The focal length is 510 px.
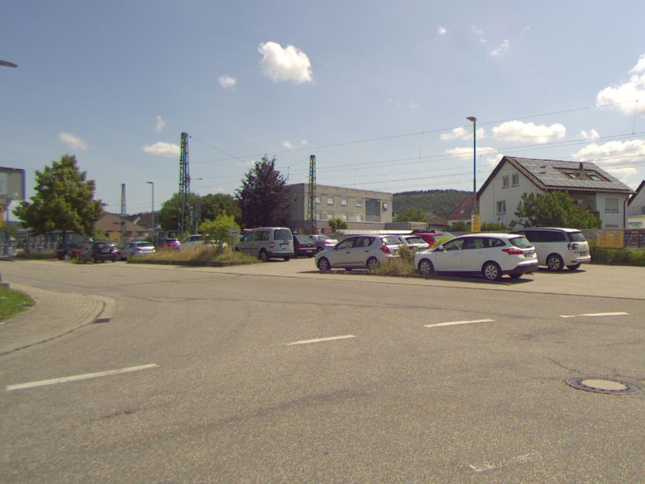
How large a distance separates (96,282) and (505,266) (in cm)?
1384

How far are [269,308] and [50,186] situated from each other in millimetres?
46668

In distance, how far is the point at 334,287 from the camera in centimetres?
1494

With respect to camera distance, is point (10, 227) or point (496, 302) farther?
point (10, 227)

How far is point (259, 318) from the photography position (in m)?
9.95

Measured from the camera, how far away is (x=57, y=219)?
51.3 meters

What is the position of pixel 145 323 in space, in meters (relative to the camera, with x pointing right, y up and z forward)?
(-3.16, -1.42, 9.83)

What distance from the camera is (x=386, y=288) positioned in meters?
14.4

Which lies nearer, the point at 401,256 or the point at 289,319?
the point at 289,319

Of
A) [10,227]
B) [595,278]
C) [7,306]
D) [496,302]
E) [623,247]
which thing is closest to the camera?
[496,302]

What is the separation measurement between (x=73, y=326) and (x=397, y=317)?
5872 mm

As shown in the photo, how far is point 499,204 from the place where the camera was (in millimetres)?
55919

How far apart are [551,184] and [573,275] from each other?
33144 mm

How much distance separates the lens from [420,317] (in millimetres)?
9340

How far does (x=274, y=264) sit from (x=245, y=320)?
1487 centimetres

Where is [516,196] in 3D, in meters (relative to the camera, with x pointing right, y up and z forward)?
(18.84, 4.29, 47.46)

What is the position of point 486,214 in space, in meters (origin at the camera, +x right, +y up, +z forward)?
(19.37, 3.15, 58.09)

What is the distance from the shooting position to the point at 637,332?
7411 millimetres

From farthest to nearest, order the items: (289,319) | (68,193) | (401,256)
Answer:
(68,193), (401,256), (289,319)

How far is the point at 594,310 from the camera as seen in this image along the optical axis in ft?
31.5

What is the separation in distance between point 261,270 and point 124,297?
7910 mm

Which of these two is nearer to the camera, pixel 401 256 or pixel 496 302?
pixel 496 302

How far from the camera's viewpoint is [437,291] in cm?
1340
